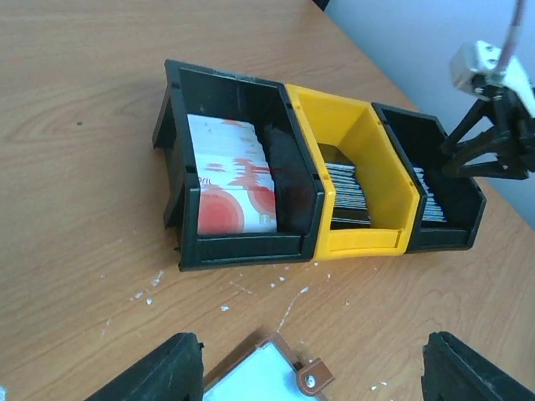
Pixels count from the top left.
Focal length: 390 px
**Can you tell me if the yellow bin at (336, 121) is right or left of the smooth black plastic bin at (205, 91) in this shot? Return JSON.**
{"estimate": "right"}

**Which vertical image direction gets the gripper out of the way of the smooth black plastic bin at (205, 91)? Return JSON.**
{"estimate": "down"}

